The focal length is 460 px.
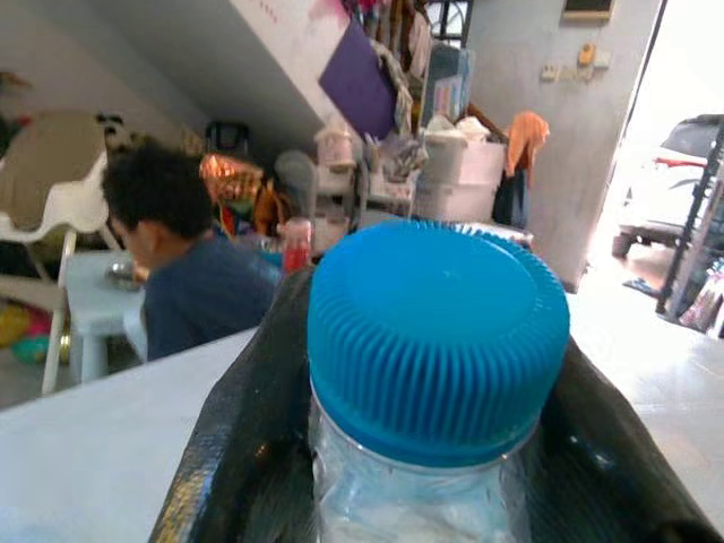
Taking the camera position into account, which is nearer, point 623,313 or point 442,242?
point 442,242

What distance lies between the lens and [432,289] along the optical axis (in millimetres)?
61

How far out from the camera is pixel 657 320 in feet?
2.317

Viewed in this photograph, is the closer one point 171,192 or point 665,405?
point 665,405

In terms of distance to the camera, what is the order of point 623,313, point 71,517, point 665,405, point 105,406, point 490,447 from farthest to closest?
point 623,313 → point 665,405 → point 105,406 → point 71,517 → point 490,447

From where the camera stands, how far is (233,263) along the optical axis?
0.885 metres

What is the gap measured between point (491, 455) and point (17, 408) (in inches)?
14.83

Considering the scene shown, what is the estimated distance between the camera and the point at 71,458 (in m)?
0.283

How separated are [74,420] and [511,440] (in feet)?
1.141

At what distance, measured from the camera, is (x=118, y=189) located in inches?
32.04

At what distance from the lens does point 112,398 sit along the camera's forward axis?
0.345 meters

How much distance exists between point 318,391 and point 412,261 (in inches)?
0.86

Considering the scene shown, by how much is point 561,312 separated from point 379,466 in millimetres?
32

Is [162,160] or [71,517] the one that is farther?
[162,160]

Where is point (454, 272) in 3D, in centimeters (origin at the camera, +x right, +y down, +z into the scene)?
(1.3, 0.1, 6.3)

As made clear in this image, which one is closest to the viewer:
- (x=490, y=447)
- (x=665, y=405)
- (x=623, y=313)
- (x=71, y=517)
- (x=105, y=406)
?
(x=490, y=447)

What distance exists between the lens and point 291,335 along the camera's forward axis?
0.225 feet

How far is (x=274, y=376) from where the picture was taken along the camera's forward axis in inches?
2.45

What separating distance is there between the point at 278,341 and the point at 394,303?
0.064 feet

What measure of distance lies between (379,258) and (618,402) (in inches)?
1.55

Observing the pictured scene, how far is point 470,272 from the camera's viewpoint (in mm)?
63

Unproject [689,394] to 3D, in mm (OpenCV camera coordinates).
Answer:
(347, 137, 486)

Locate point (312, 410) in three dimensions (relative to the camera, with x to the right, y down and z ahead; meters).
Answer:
(-0.007, 0.020, 0.062)
